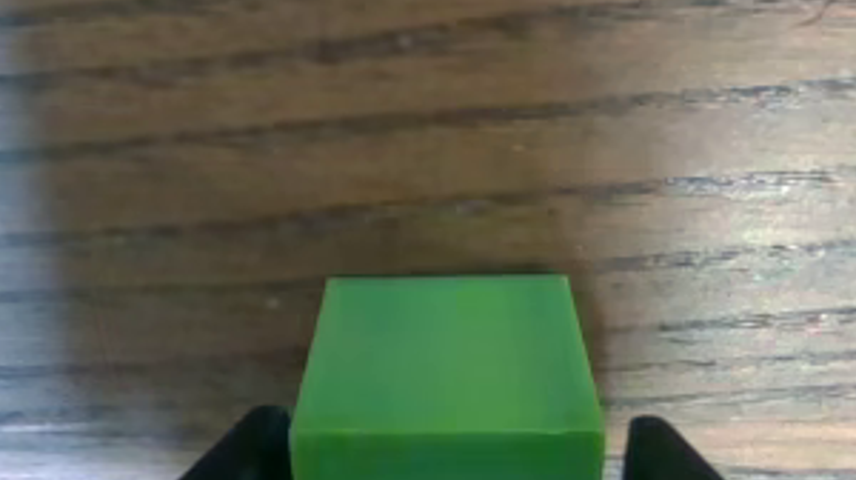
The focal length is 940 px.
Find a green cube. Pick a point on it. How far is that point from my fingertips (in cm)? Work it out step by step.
Where the fingertips would meet: at (454, 463), depth ≈ 9.9 cm
Green cube: at (446, 427), depth ≈ 7.8 cm
Ahead = object depth - fingertip depth = 7.8 - 9.9 = -2.1 cm
Right of the fingertips ≈ -0.1 cm
Down from the fingertips ≈ -1.0 cm
Total distance = √(ahead² + right² + down²) = √((-2.1)² + (-0.1)² + (-1.0)²) = 2.3 cm
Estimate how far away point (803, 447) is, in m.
0.112
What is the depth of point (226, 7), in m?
0.093
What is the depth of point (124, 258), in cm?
10.4
